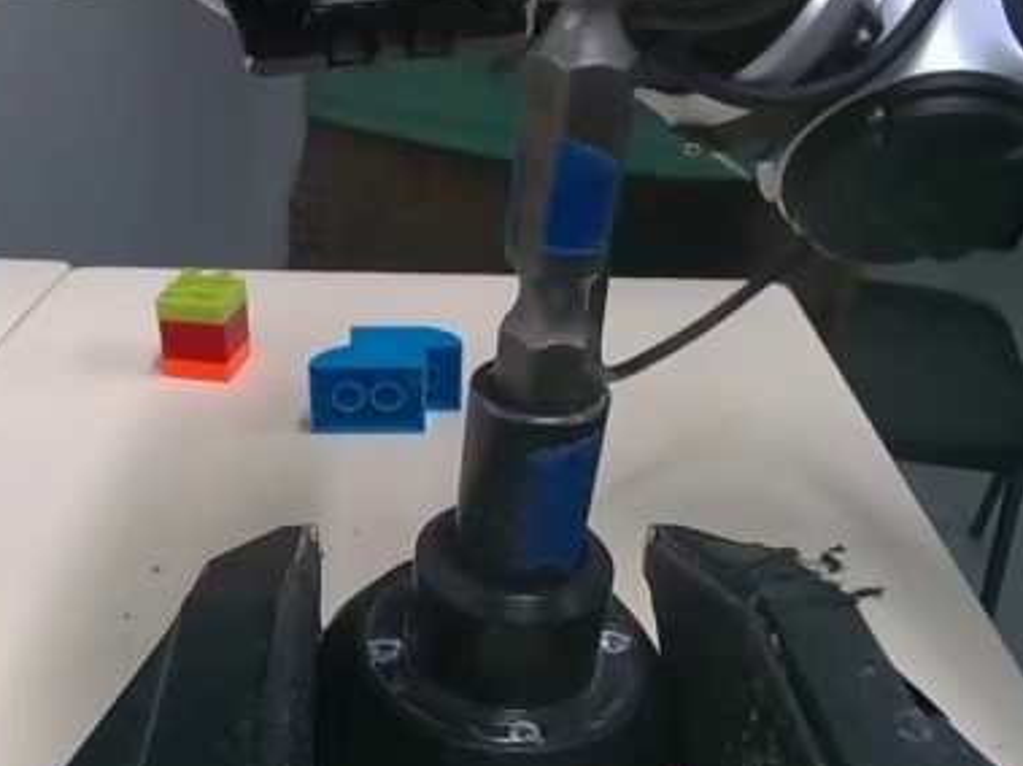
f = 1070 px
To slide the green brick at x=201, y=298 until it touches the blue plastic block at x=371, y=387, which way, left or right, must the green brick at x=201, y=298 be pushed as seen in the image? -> right
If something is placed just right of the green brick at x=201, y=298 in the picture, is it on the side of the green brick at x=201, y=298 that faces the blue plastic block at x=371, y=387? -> yes
